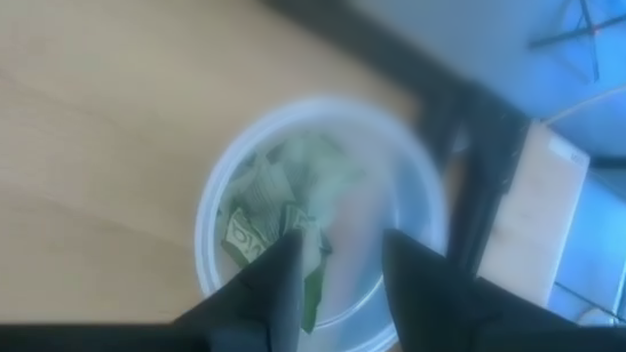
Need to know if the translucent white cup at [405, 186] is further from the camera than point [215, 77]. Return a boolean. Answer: False
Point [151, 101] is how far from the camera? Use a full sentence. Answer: From the look of it, point [151, 101] is 19.7 cm from the camera.
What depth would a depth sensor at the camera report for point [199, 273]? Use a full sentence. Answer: From the look of it, point [199, 273] is 12.8 cm from the camera.
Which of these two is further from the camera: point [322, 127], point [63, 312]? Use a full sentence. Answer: Given point [322, 127] and point [63, 312], the farther one from the lens is point [63, 312].
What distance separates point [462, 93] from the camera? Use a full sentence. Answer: In this image, the depth of point [462, 93] is roughly 25.1 cm.
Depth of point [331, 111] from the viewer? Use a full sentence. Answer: The photo places point [331, 111] at a depth of 14.7 cm.
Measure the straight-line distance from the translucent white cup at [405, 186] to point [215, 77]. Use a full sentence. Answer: Between the translucent white cup at [405, 186] and point [215, 77], the distance is 12.1 cm.
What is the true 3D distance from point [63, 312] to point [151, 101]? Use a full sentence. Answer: Taking depth into account, point [63, 312] and point [151, 101] are 11.7 cm apart.
